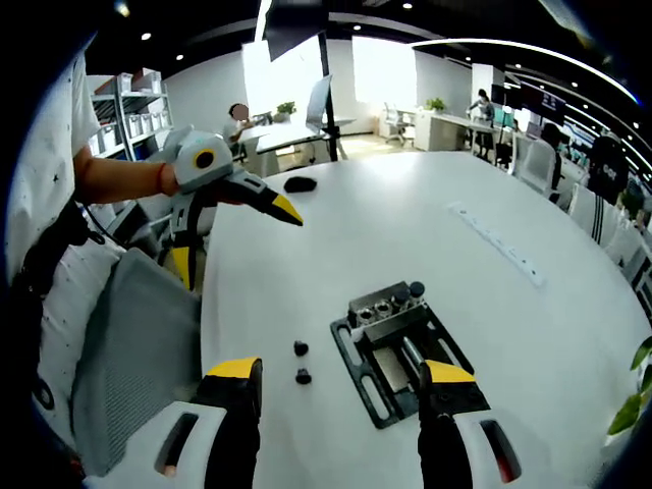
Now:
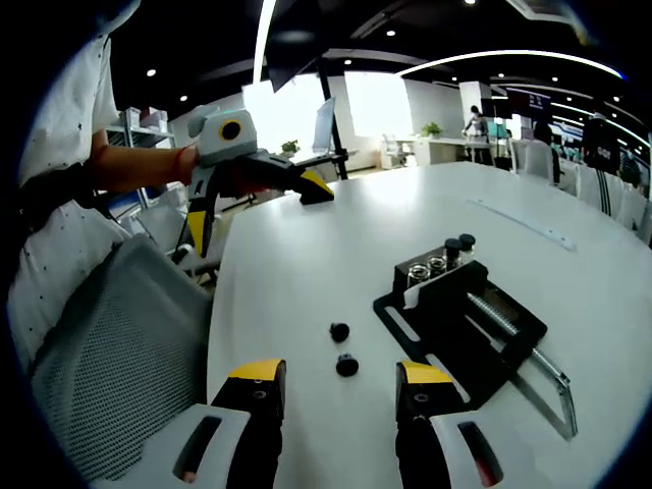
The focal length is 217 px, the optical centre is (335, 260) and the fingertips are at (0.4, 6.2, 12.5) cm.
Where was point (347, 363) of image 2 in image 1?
[303, 376]
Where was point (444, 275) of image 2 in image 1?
[387, 319]
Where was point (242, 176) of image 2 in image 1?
[220, 195]
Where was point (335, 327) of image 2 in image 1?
[297, 345]
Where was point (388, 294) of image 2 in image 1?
[344, 319]
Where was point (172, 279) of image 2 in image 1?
[166, 286]
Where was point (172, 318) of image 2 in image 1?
[169, 320]
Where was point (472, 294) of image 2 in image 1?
[407, 339]
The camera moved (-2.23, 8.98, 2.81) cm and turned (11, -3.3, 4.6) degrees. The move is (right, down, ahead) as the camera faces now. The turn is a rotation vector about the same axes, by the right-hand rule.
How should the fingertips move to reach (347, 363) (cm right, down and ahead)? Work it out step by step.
In image 1: (303, 376)
Lens distortion: too large to triangulate
Estimated depth ≈ 16.3 cm
Right of the camera ≈ 1.0 cm
Down from the camera ≈ 8.4 cm
Offset = (right, down, depth) − fingertips = (1.0, 8.4, 16.3) − (0.4, 6.2, 12.5) = (0.6, 2.2, 3.8) cm
If I closed now, would that point be between the fingertips? no
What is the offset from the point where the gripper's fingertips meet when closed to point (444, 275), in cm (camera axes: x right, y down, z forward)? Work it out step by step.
In image 1: (387, 319)
Lens distortion: small
Corrected for the turn = (387, 319) rotated by (-11, 3.3, -4.6) degrees = (412, 363)
Disparity in y = 363 − 275 = 88 px
Pixels from centre = 363 − 260 = 103 px
Depth = (focal length × move down − pixels from centre × move ahead) / disparity = (217 × 8.98 − 103 × 2.81) / 88 = (1948.66 − 289.43) / 88 = 1659.23 / 88 = 18.9 cm
Right of the camera ≈ 10.5 cm
Down from the camera ≈ 1.4 cm
Offset = (right, down, depth) − fingertips = (10.5, 1.4, 18.9) − (0.4, 6.2, 12.5) = (10.1, -4.8, 6.4) cm
If I closed now, would that point be between the fingertips? no
